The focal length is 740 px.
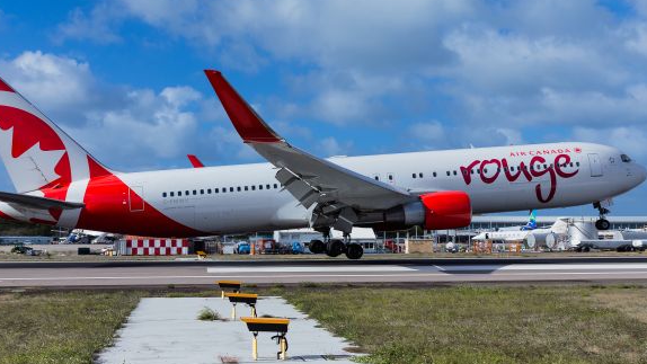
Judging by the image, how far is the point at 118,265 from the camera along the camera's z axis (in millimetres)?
33873

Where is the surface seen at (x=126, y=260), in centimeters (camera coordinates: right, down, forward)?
(-1121, 450, 4179)

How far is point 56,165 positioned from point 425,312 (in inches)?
947

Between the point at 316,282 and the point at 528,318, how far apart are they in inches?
409

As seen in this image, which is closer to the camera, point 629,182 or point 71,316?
point 71,316

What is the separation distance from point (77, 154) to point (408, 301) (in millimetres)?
22072

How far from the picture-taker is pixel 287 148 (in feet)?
94.8

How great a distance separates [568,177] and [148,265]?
2023 cm

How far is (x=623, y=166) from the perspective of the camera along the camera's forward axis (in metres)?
36.8

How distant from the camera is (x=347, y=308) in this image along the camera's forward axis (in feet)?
52.9

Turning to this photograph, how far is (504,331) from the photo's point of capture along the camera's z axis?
40.5 ft

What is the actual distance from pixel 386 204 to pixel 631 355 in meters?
22.2

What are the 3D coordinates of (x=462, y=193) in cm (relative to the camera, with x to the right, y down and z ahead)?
(612, 50, 3246)

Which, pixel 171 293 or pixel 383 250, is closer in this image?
pixel 171 293

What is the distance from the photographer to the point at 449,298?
18.2 metres

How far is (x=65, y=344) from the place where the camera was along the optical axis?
36.2ft

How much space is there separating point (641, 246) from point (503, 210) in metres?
46.2

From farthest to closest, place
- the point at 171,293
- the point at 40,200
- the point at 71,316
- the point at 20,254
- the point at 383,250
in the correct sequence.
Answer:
the point at 383,250 → the point at 20,254 → the point at 40,200 → the point at 171,293 → the point at 71,316

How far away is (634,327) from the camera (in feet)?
42.8

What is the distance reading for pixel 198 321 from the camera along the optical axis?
14.4 meters

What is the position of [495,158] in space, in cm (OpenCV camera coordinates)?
(806, -111, 3463)

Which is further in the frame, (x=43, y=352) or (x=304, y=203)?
(x=304, y=203)

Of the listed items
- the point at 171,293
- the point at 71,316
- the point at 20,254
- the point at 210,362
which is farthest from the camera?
the point at 20,254
